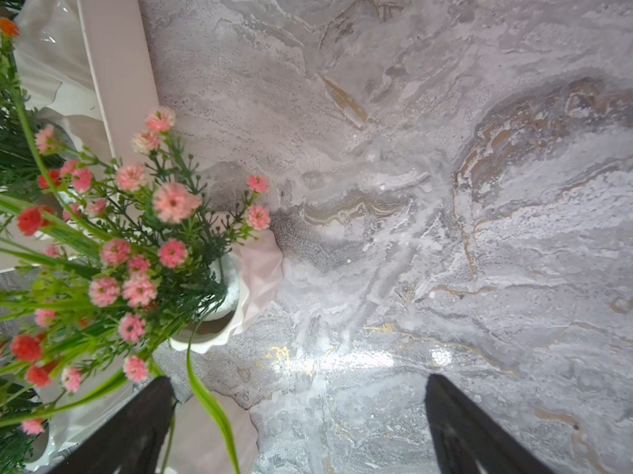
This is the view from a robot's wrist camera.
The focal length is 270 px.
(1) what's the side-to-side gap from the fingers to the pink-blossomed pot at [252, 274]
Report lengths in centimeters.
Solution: Best guess: 3.0 centimeters left.
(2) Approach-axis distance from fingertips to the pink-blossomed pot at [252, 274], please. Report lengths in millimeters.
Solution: Approx. 90 millimeters.
